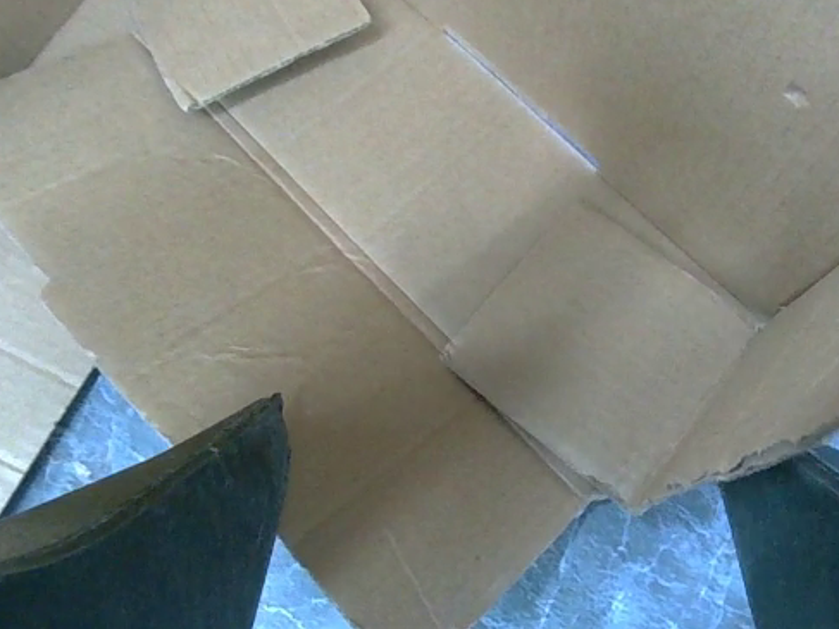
fingertip-to-cardboard at <250, 2> distance - 124 mm
